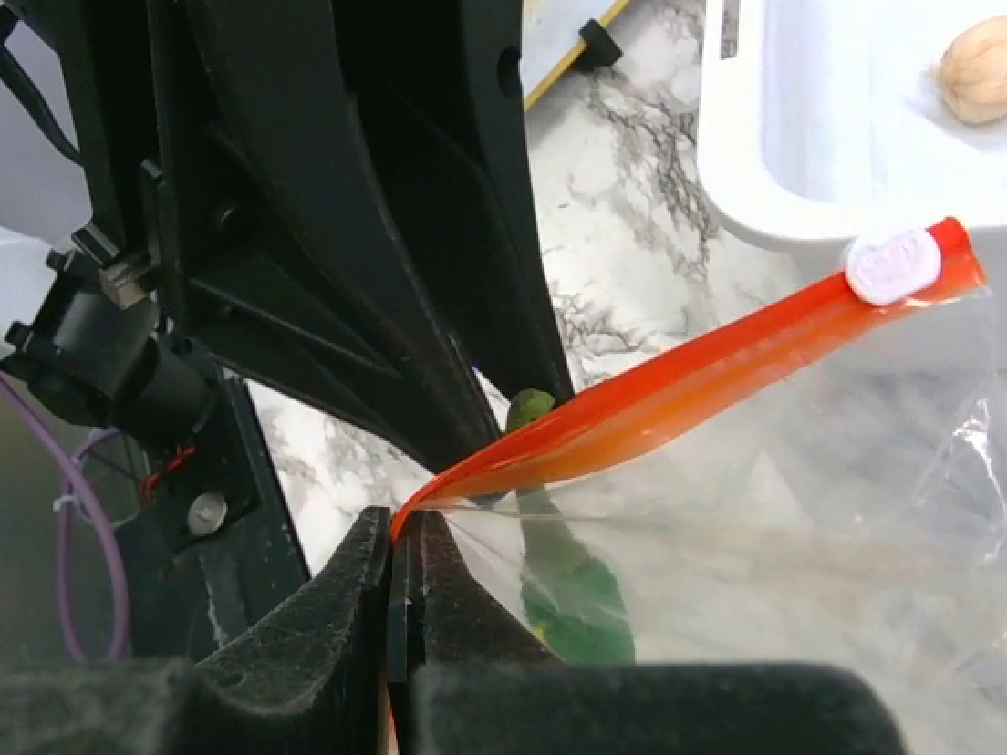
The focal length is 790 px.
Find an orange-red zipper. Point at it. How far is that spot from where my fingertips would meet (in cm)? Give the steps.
Where the fingertips would meet: at (401, 522), depth ≈ 14.9 cm
Orange-red zipper: at (628, 414), depth ≈ 12.5 cm
Ahead = object depth − fingertip depth = 12.5 − 14.9 = -2.4 cm
Right of the fingertips ≈ 3.7 cm
Down from the fingertips ≈ -2.0 cm
Distance = √(ahead² + right² + down²) = √((-2.4)² + 3.7² + (-2.0)²) = 4.8 cm
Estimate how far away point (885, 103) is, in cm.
42.7
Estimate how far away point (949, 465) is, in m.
0.338
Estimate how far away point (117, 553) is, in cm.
51.8
